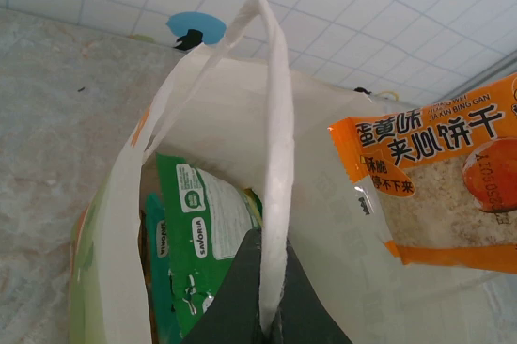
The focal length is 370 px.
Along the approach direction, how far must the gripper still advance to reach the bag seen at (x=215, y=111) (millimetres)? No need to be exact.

130

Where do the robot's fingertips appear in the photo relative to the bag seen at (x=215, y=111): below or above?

below

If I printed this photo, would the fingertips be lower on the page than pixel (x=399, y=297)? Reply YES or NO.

NO

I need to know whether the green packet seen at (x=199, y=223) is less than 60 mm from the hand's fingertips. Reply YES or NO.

NO

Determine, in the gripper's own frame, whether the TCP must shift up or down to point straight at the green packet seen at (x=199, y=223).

down

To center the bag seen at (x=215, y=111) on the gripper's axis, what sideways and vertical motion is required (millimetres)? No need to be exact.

left: 29 and down: 24

